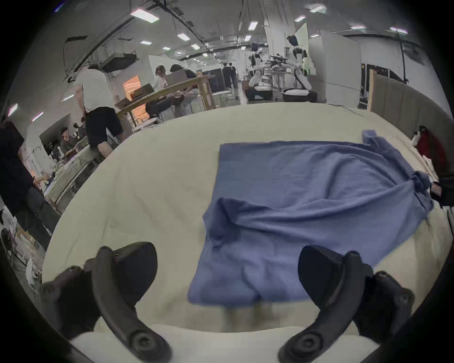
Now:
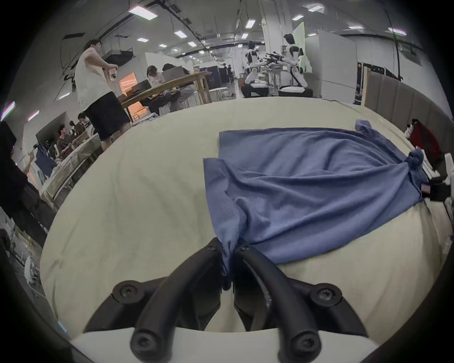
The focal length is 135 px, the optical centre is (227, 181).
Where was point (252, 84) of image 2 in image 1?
[256, 86]
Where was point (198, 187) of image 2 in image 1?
[194, 213]
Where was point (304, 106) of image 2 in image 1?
[309, 113]
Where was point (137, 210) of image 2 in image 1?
[133, 233]
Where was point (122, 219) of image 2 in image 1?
[119, 240]
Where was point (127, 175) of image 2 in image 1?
[125, 190]
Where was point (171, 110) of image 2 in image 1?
[174, 116]
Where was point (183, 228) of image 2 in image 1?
[178, 259]
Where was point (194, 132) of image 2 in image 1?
[193, 143]
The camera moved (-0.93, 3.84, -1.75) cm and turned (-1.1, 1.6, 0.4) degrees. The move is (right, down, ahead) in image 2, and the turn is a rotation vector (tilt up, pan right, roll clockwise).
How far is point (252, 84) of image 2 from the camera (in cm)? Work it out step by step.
In image 1: (256, 86)
Lens distortion: too large to triangulate
Estimated depth ≈ 276.3 cm
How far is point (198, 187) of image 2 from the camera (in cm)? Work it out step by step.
In image 1: (194, 213)
Lens distortion: small
With the camera's turn undone = (194, 213) rotated by (1.1, -1.6, -0.4) degrees = (190, 211)
Shift in y = 211 − 187 = 24 px
Pixels from centre = 211 − 181 = 30 px
Depth = (focal length × move down − pixels from centre × move ahead) ÷ shift = (135 × 3.84 − 30 × (-1.75)) ÷ 24 = (518.4 − (-52.5)) ÷ 24 = 570.9 ÷ 24 = 23.8 cm
